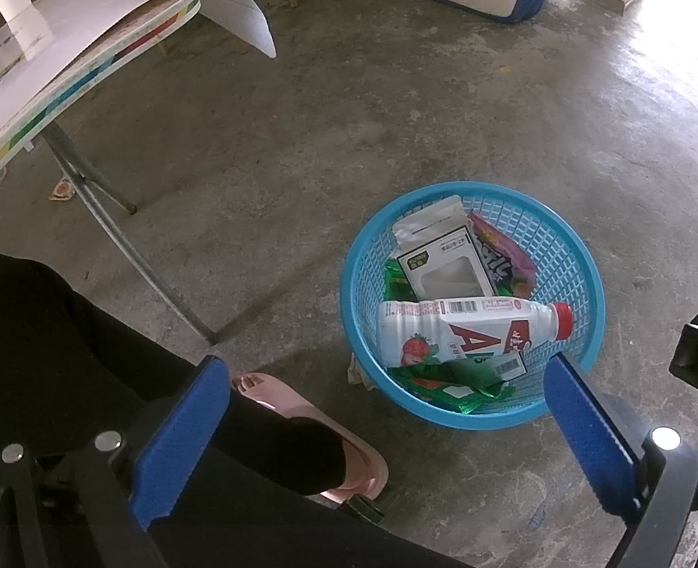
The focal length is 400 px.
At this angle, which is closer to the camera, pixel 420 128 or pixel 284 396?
pixel 284 396

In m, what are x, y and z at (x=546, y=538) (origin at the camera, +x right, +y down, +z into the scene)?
(0.272, 0.379, 0.430)

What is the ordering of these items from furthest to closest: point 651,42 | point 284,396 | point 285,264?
point 651,42, point 285,264, point 284,396

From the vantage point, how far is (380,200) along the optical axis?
2.336 feet

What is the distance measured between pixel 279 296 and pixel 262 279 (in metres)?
0.046

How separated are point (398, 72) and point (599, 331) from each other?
80.9cm

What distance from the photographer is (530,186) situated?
26.89 inches

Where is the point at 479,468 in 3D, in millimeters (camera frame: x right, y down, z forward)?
(179, 267, 495)

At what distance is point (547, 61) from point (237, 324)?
1023 millimetres

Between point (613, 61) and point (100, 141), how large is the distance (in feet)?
5.130

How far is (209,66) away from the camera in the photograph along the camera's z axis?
1.002 meters

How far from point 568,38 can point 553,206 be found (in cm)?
74.0

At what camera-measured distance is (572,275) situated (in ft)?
1.248

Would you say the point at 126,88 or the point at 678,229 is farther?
the point at 126,88

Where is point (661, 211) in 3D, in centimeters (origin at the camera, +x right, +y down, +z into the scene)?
(64.8, -14.2, 61.9)

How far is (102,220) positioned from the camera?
17.57 inches

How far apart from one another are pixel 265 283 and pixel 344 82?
555mm

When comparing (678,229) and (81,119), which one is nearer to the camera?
(678,229)

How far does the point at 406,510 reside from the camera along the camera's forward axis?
48.6 centimetres

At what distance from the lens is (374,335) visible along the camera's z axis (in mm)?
419

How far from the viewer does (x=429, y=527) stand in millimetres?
469

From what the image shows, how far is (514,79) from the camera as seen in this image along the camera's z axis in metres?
0.831

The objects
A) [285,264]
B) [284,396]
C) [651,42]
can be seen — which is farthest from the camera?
[651,42]
